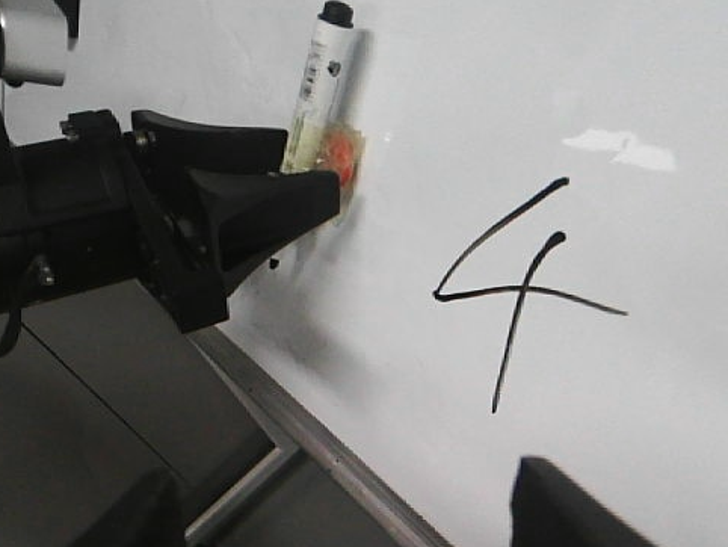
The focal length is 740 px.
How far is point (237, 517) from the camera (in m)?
1.452
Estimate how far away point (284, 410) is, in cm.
41.4
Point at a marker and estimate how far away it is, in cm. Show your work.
Position in the image: (330, 55)
Edges: (302, 84), (337, 92)
Span in the image = sqrt((337 - 302)**2 + (92 - 84)**2) = 36 px
Actual span ~ 1.6 cm
Distance from the camera = focal length * actual span / span in the image = 740 * 1.6 / 36 = 32.9 cm
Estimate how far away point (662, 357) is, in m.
0.232
